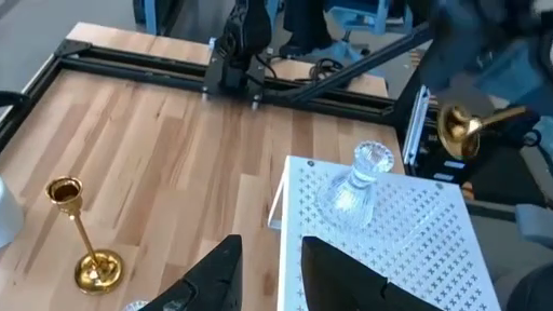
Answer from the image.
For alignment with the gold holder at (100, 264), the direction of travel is left.
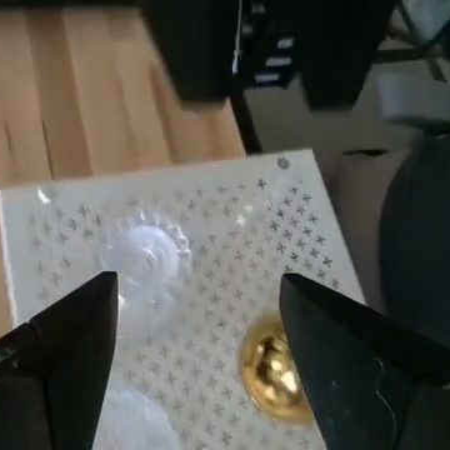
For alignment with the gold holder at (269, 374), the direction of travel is right.
